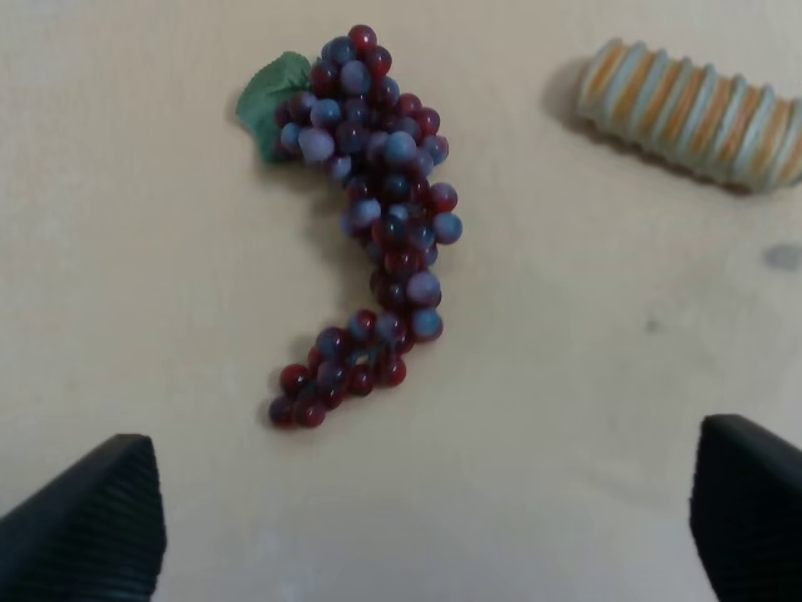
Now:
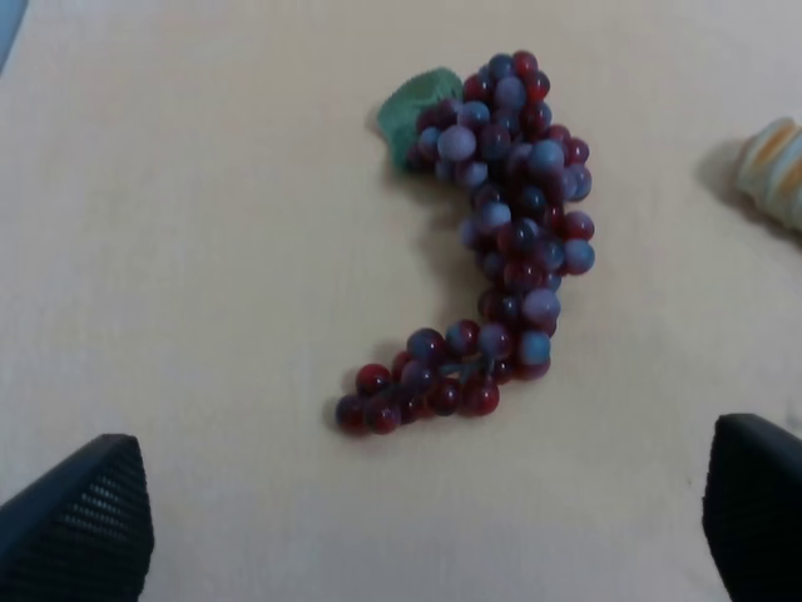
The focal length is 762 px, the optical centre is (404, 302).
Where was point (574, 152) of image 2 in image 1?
[426, 123]
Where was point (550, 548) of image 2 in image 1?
[471, 483]
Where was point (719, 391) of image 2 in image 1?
[586, 313]
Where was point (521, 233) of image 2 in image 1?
[392, 227]
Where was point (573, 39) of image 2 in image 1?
out of view
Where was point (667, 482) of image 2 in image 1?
[554, 404]
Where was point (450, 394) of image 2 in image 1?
[363, 379]
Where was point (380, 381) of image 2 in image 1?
[301, 380]
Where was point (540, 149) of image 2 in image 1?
[393, 141]
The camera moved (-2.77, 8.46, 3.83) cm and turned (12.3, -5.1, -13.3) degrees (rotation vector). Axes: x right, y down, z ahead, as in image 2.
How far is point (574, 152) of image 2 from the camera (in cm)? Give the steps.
Match in image 1: (426, 123)
Lens distortion: small
Corrected for the turn = (426, 123) rotated by (-12.3, 5.1, 13.3) degrees = (514, 305)
Parallax in y = 305 - 152 = 153 px
Pixels from centre = 305 - 302 = 3 px
Depth = (focal length × move down - pixels from centre × move ahead) / parallax = (762 × 8.46 - 3 × 3.83) / 153 = (6446.52 - 11.49) / 153 = 6435.03 / 153 = 42.1 cm
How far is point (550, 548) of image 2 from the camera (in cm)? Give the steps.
Match in image 1: (471, 483)
Lens distortion: small
Corrected for the turn = (471, 483) rotated by (-12.3, 5.1, 13.3) degrees = (480, 690)
Parallax in y = 690 - 548 = 142 px
Pixels from centre = 690 - 302 = 388 px
Depth = (focal length × move down - pixels from centre × move ahead) / parallax = (762 × 8.46 - 388 × 3.83) / 142 = (6446.52 - 1486.04) / 142 = 4960.48 / 142 = 34.9 cm
